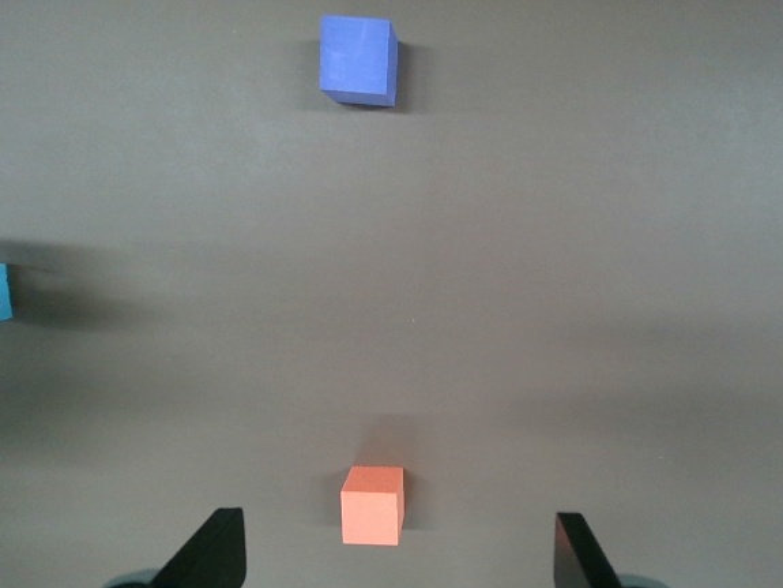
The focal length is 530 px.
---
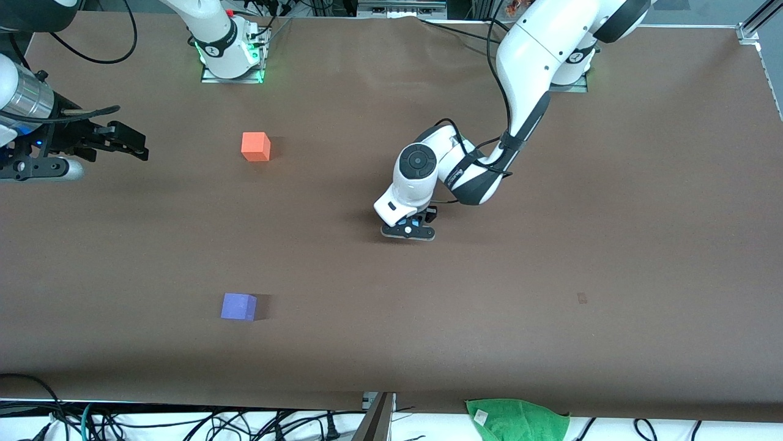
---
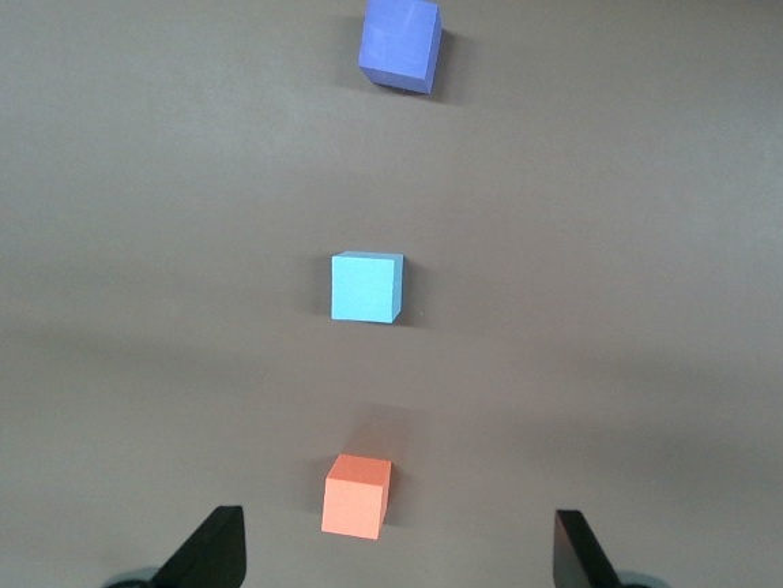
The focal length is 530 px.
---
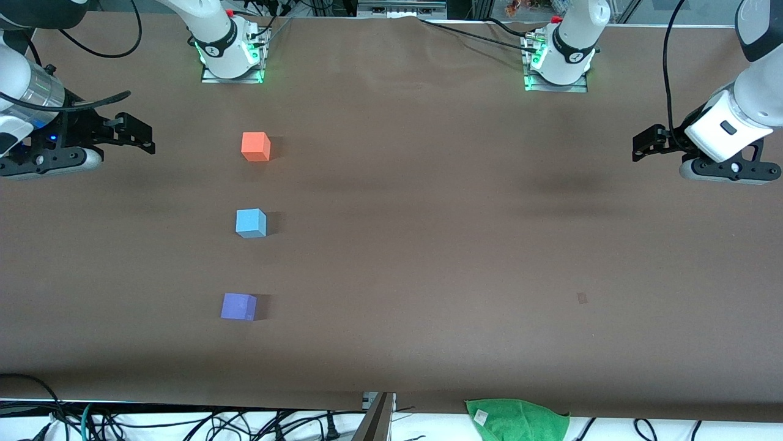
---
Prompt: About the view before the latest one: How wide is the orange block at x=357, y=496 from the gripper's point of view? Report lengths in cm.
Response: 6.6 centimeters

